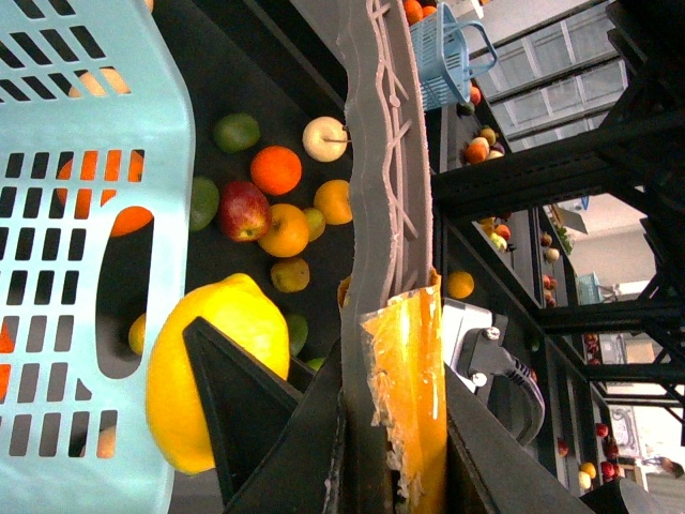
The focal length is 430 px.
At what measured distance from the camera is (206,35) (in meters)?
0.652

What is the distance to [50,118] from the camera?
25.8 cm

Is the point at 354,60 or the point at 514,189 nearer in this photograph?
the point at 354,60

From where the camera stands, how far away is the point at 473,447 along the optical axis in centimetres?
6.4

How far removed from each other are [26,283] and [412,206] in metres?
0.303

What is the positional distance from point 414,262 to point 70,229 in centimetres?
25.7

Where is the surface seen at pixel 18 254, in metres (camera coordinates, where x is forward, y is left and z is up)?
(0.286, 0.219, 0.005)

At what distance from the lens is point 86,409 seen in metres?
0.220

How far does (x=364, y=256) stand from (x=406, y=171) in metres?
0.018

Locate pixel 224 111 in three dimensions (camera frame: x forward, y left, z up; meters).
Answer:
(0.654, 0.181, 0.230)

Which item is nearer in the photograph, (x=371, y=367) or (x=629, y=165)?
(x=371, y=367)

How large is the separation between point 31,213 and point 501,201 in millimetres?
1022

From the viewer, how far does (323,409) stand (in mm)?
71

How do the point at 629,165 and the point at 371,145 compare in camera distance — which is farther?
the point at 629,165

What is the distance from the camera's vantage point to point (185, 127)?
0.295 m

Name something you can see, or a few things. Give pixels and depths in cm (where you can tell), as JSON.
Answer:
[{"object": "handle", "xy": [495, 48]}, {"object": "basket", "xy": [75, 193], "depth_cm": 26.2}, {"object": "lemon", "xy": [177, 391]}]

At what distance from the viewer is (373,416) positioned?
65 mm

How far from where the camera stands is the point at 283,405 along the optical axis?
0.105m
